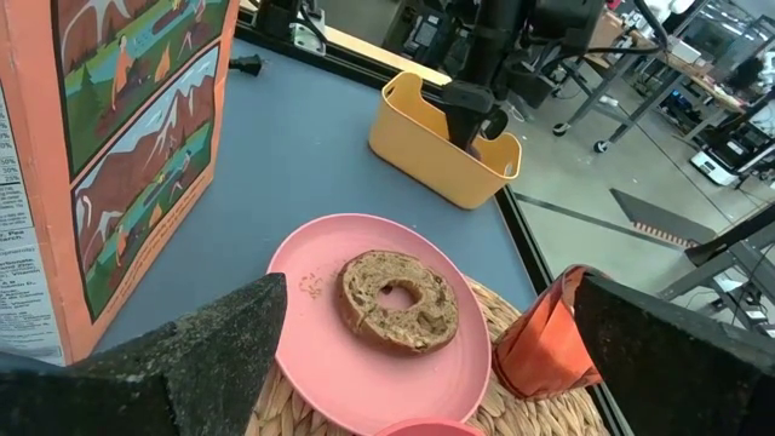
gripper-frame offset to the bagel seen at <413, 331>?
0.9 centimeters right, 13.4 centimeters down, 16.1 centimeters forward
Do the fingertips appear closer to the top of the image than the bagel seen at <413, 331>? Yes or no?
Yes
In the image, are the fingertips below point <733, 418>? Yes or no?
No
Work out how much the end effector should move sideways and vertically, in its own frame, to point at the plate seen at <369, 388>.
2.4 centimeters left, 15.7 centimeters down
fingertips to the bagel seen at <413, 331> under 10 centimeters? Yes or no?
No
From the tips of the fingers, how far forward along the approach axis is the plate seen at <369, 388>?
About 12.5 centimeters
